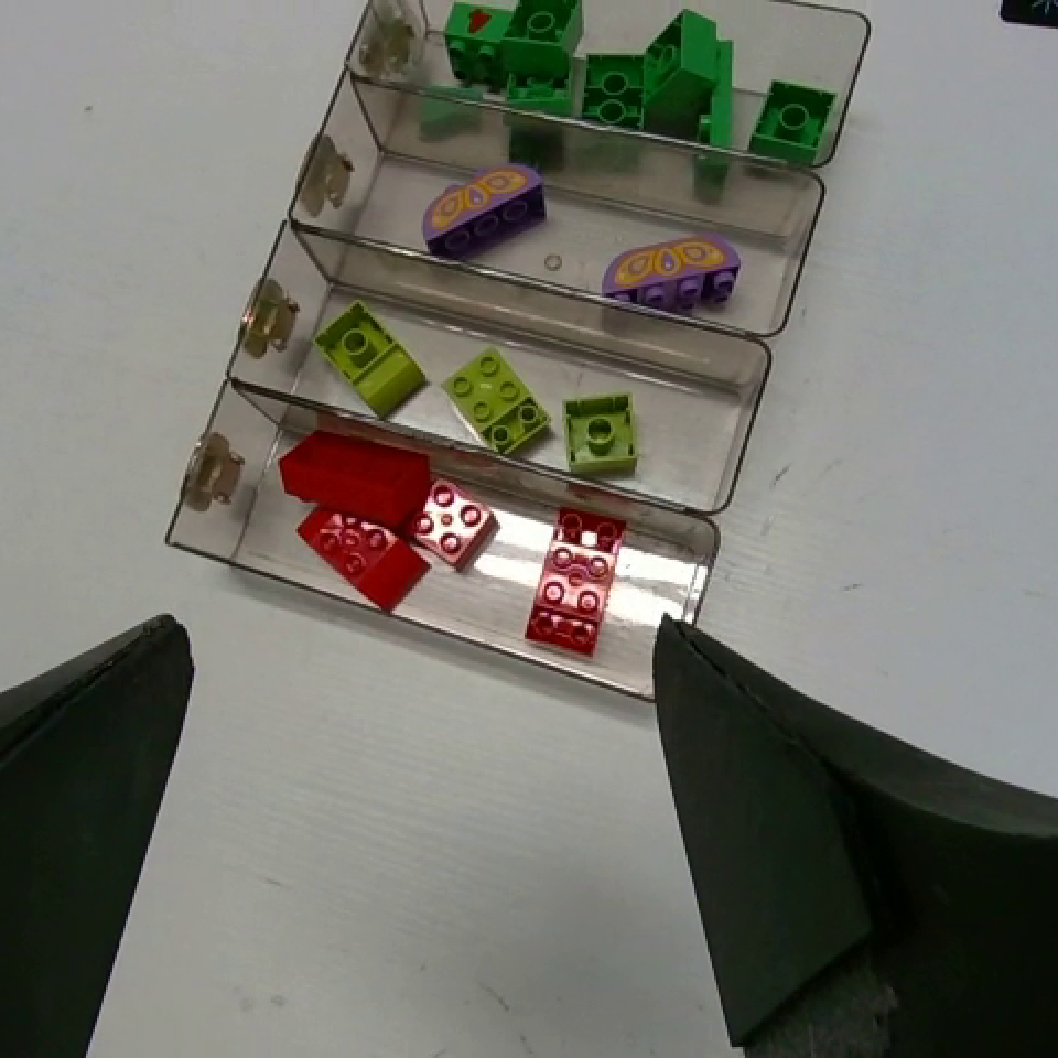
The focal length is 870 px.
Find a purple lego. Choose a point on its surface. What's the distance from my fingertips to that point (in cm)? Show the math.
Where the fingertips would meet: pixel (420, 638), depth ≈ 14.9 cm
Purple lego: pixel (479, 214), depth ≈ 41.6 cm
Forward = object depth - fingertip depth = 41.6 - 14.9 = 26.7 cm
Right of the fingertips ≈ 1.7 cm
Down from the fingertips ≈ -17.5 cm
Total distance = √(forward² + right² + down²) = √(26.7² + 1.7² + (-17.5)²) = 32.0 cm
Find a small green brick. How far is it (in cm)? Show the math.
Pixel: (600, 435)
Edge pixels: (568, 437), (634, 432)
Size in pixels = √((634 - 568)² + (437 - 432)²) = 66 px
Actual size ≈ 3.1 cm
Depth = focal length · actual size / size in pixels = 870 · 3.1 / 66 = 40.9 cm
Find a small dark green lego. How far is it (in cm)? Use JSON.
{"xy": [796, 111], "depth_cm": 41.2}
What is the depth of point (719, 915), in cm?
11.4
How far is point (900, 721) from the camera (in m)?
0.379
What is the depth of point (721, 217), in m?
0.422
